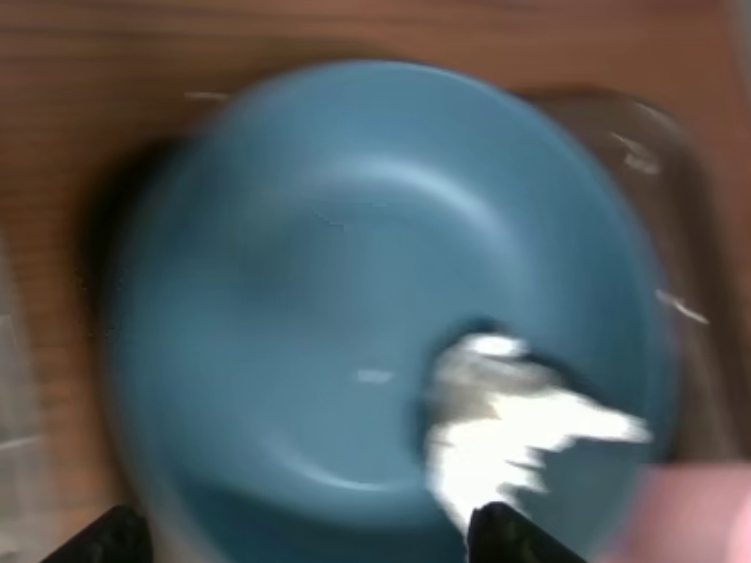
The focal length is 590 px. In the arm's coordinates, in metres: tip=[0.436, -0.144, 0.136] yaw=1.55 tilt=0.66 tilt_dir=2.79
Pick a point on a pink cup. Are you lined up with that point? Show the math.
Pink cup: pixel (744, 553)
Spot straight below the gripper: (218, 473)
Gap right in the picture: about 0.158 m
Gap up in the picture: about -0.021 m
Picture right, in the arm's axes = (cos(yaw), sin(yaw)) = (cos(1.55), sin(1.55)) = (0.021, 1.000)
Picture up, in the arm's axes = (-sin(yaw), cos(yaw)) = (-1.000, 0.021)
Move = gap right * picture right + gap up * picture up = 0.158 * (0.021, 1.000) + (-0.021) * (-1.000, 0.021) = (0.024, 0.158) m
New position = tip + move = (0.436, -0.144) + (0.024, 0.158) = (0.460, 0.014) m
Distance to move = sqrt(0.024^2 + 0.158^2) = 0.160 m
Lined up (within 0.02 m)? 0.160 >= 0.02, so no
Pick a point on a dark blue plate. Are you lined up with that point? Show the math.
Dark blue plate: pixel (382, 214)
Spot straight below the gripper: (218, 473)
Gap right in the picture: about 0.069 m
Gap up in the picture: about 0.108 m
Picture right, in the arm's axes = (cos(yaw), sin(yaw)) = (cos(1.55), sin(1.55)) = (0.021, 1.000)
Picture up, in the arm's axes = (-sin(yaw), cos(yaw)) = (-1.000, 0.021)
Move = gap right * picture right + gap up * picture up = 0.069 * (0.021, 1.000) + 0.108 * (-1.000, 0.021) = (-0.107, 0.071) m
New position = tip + move = (0.436, -0.144) + (-0.107, 0.071) = (0.329, -0.073) m
Distance to move = sqrt((-0.107)^2 + 0.071^2) = 0.128 m
Lined up (within 0.02 m)? 0.128 >= 0.02, so no
